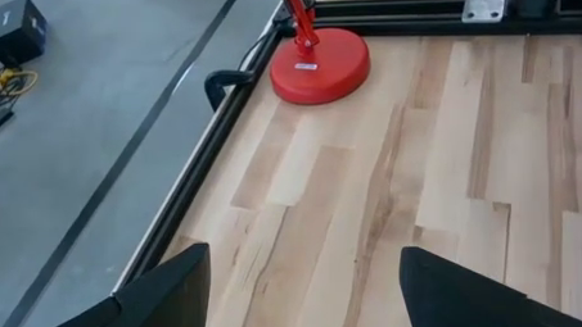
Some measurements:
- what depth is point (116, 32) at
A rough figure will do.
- about 2.7 metres
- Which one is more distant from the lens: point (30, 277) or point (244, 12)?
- point (244, 12)
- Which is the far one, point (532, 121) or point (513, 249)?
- point (532, 121)
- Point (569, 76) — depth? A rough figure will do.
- about 0.5 metres
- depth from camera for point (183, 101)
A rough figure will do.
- about 2.1 metres
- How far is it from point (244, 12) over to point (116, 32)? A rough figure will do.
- about 0.9 metres
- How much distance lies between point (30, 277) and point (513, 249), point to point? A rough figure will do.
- about 1.8 metres
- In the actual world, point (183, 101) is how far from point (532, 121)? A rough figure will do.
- about 1.8 metres
